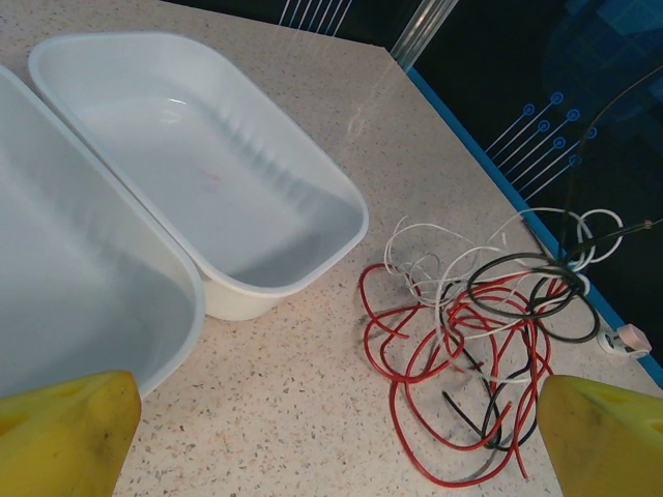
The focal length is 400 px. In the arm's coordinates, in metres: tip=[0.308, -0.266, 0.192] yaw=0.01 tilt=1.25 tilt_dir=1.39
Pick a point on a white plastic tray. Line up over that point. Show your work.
White plastic tray: pixel (242, 188)
Spot straight below the gripper: below the image
Gap right in the image ≈ -0.006 m
Gap up in the image ≈ 0.243 m
Image right, in the arm's axes = (cos(yaw), sin(yaw)) = (cos(0.01), sin(0.01)) = (1.000, 0.010)
Image up, in the arm's axes = (-sin(yaw), cos(yaw)) = (-0.010, 1.000)
Move = gap right · image right + gap up · image up = -0.006 · (1.000, 0.010) + 0.243 · (-0.010, 1.000) = (-0.008, 0.243) m
New position = tip + move = (0.308, -0.266) + (-0.008, 0.243) = (0.300, -0.023) m
Length of the move = √((-0.008)² + 0.243²) = 0.243 m
Lined up before the move (within 0.02 m)? 0.243 ≥ 0.02, so no
